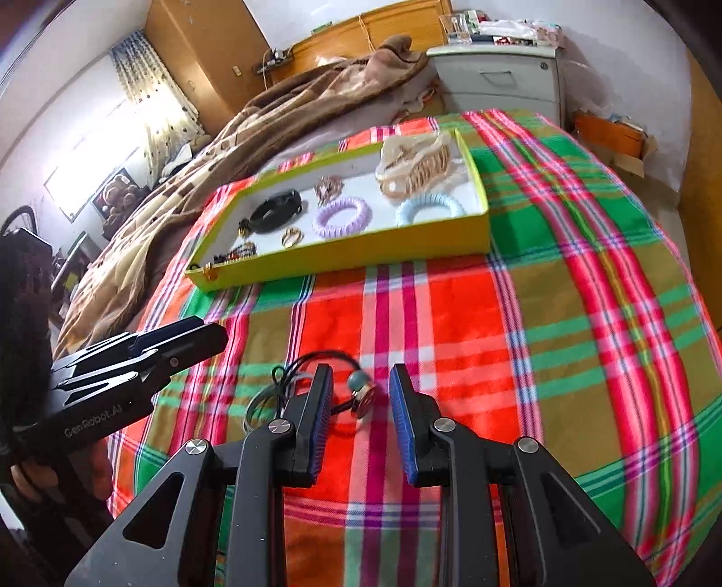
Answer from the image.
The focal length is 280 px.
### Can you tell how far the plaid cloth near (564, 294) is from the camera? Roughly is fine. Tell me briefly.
5 in or so.

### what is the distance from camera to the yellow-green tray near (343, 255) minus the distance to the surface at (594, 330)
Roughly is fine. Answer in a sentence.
It's 3 in deeper.

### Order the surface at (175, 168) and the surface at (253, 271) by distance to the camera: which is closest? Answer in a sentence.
I'd say the surface at (253, 271).

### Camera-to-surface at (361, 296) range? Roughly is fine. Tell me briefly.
7 in, roughly.

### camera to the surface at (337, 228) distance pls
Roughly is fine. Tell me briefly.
9 in, roughly.

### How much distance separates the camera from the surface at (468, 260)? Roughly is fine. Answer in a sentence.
The camera is 7 in from the surface at (468, 260).

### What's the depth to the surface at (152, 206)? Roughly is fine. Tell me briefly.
Approximately 36 in.

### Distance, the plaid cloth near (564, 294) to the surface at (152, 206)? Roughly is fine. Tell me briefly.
Approximately 53 in.

